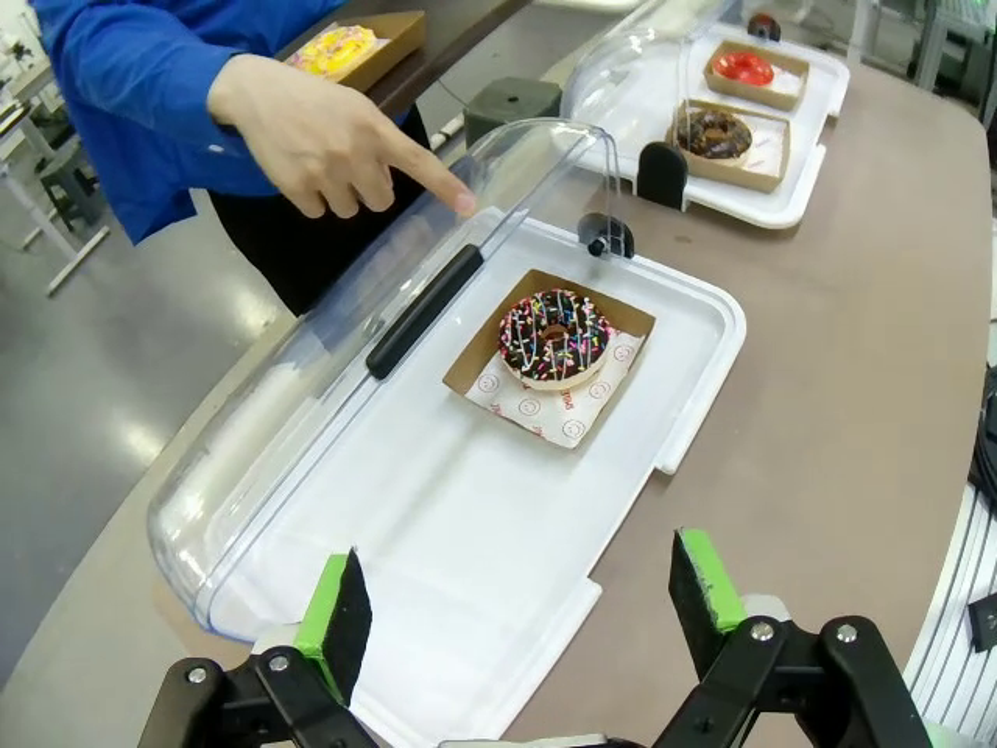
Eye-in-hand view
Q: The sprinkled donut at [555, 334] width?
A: 3.5 inches
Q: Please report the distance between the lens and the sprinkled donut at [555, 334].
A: 18.9 inches
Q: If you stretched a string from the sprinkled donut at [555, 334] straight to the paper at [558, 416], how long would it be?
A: 2.8 inches
